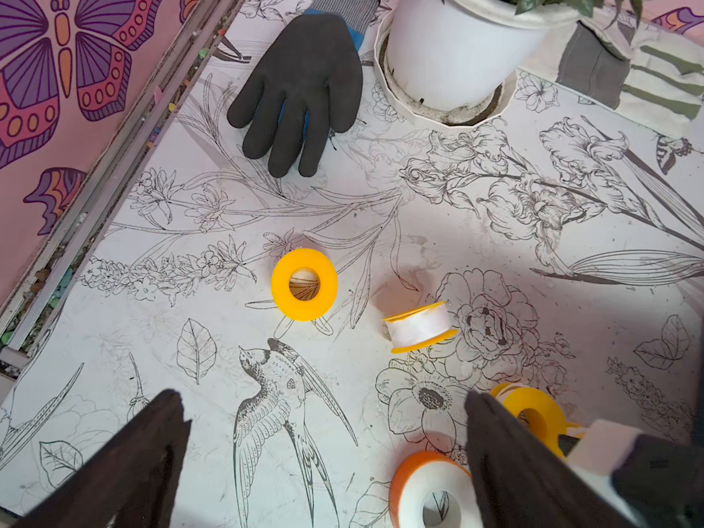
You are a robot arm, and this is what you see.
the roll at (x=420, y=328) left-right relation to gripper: right
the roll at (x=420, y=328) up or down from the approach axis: down
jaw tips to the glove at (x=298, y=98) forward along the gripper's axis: 299 mm
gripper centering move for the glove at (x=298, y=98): left: 30 mm, up: 33 mm
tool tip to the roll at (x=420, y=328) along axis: 141 mm
